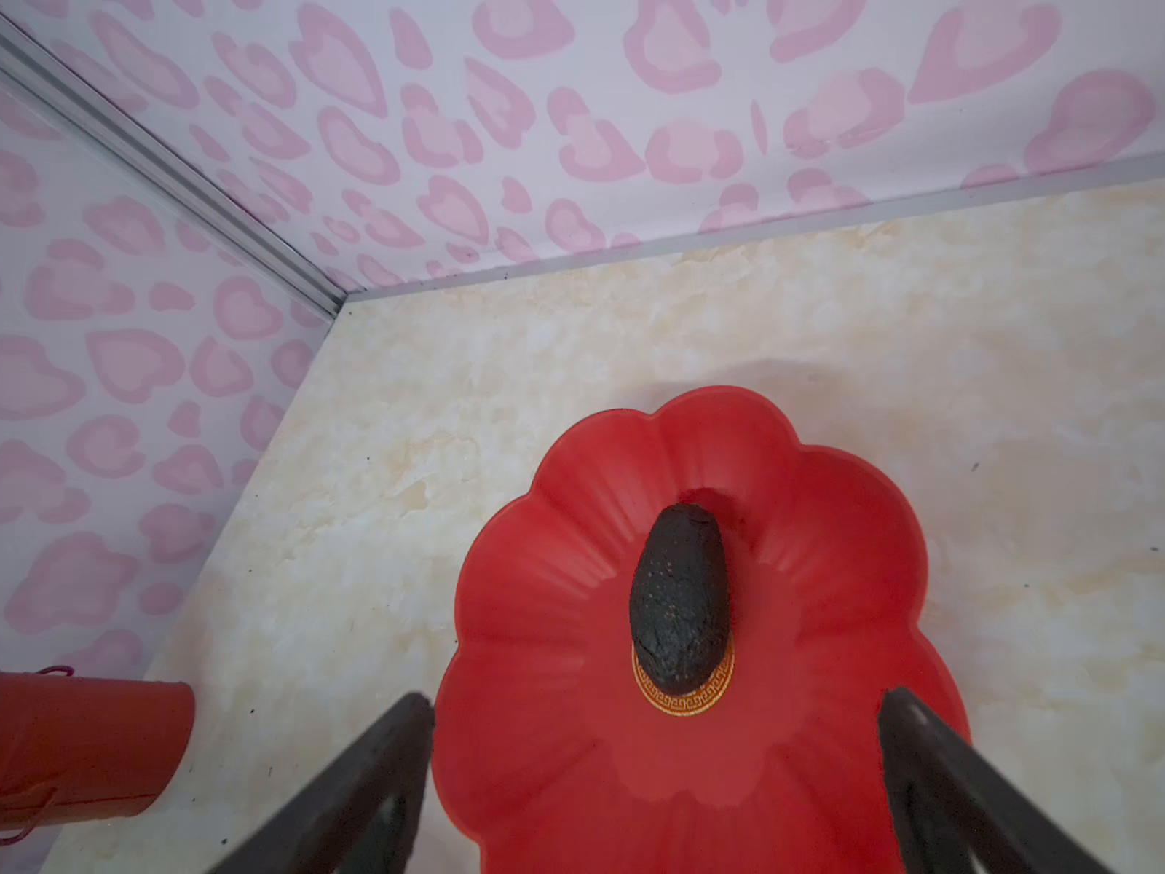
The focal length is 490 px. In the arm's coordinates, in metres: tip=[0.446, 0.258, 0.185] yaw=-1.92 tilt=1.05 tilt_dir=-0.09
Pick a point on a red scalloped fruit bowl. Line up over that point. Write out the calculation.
Red scalloped fruit bowl: pixel (546, 604)
Going straight down, the gripper lands at: (796, 731)
Gap right in the picture: about -0.136 m
Gap up in the picture: about 0.064 m
Picture right, in the arm's axes = (cos(yaw), sin(yaw)) = (cos(-1.92), sin(-1.92)) = (-0.342, -0.940)
Picture up, in the arm's axes = (-sin(yaw), cos(yaw)) = (0.940, -0.342)
Move = gap right * picture right + gap up * picture up = -0.136 * (-0.342, -0.940) + 0.064 * (0.940, -0.342) = (0.107, 0.106) m
New position = tip + move = (0.446, 0.258) + (0.107, 0.106) = (0.553, 0.364) m
Length of the move = sqrt(0.107^2 + 0.106^2) = 0.151 m
Already lined up (within 0.02 m)? 0.151 >= 0.02, so no
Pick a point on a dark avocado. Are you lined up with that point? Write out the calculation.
Dark avocado: pixel (678, 599)
Going straight down, the gripper lands at: (796, 731)
Gap right in the picture: about -0.040 m
Gap up in the picture: about 0.052 m
Picture right, in the arm's axes = (cos(yaw), sin(yaw)) = (cos(-1.92), sin(-1.92)) = (-0.342, -0.940)
Picture up, in the arm's axes = (-sin(yaw), cos(yaw)) = (0.940, -0.342)
Move = gap right * picture right + gap up * picture up = -0.040 * (-0.342, -0.940) + 0.052 * (0.940, -0.342) = (0.063, 0.020) m
New position = tip + move = (0.446, 0.258) + (0.063, 0.020) = (0.509, 0.278) m
Length of the move = sqrt(0.063^2 + 0.020^2) = 0.066 m
Lined up (within 0.02 m)? 0.066 >= 0.02, so no
